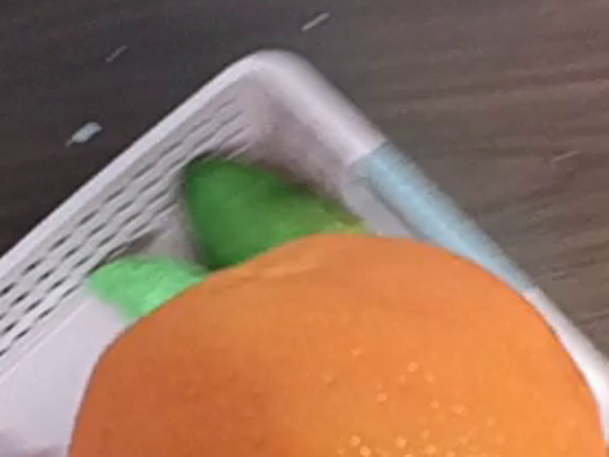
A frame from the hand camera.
The camera is separated from the point at (570, 116) by 368 millimeters.
The Euclidean distance from the point at (570, 116) to the point at (84, 27) measures 268 millimeters.
distance from the point at (31, 388) to the point at (459, 431) is roughly 297 millimeters
The distance from the point at (343, 335) to the point at (311, 40) is 315 millimeters.
